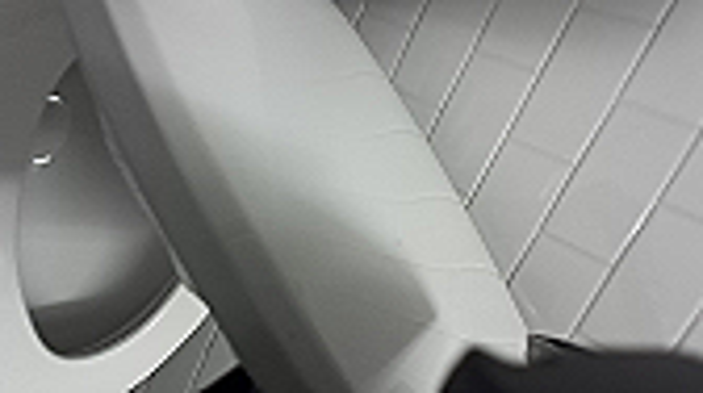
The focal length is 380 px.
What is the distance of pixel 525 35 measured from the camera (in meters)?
0.41

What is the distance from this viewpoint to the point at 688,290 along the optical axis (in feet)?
1.25

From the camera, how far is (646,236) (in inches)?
15.41

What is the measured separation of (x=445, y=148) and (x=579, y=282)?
213 mm

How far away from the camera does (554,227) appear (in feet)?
1.39

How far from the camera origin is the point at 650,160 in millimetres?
388

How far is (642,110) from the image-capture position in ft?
1.27

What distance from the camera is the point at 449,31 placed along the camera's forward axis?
1.458ft

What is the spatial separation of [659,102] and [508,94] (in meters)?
0.15

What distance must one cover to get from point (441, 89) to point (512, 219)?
176 mm

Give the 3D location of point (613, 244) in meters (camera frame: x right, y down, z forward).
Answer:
(0.292, 0.042, 0.403)

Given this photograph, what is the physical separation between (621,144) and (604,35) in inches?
4.65

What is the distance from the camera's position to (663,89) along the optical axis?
1.252 feet

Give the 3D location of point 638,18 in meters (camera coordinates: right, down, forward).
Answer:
(0.307, -0.196, 0.388)

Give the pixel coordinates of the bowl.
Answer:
(94, 261)
